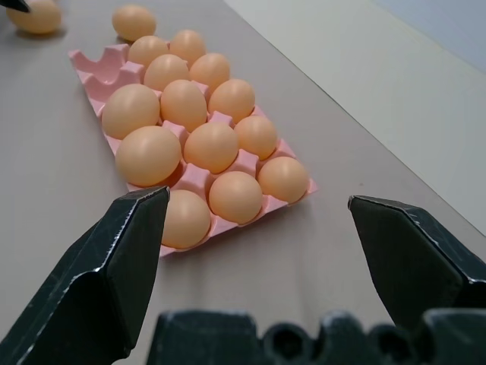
Is the egg at 147,156's width under 9 cm?
yes

